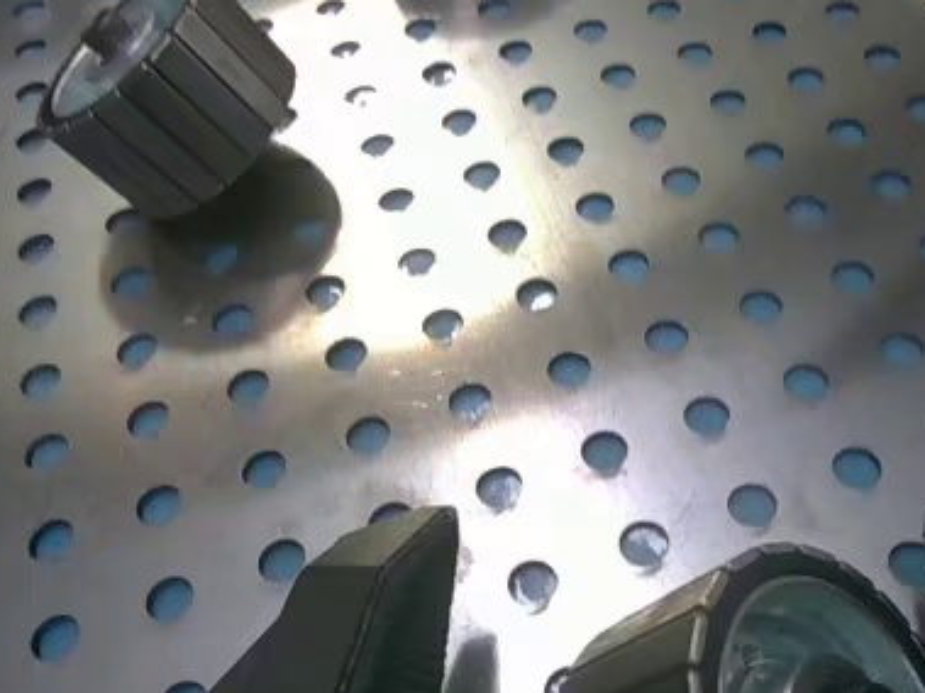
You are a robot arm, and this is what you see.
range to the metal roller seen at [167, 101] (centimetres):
14.0
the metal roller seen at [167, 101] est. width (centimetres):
3.4
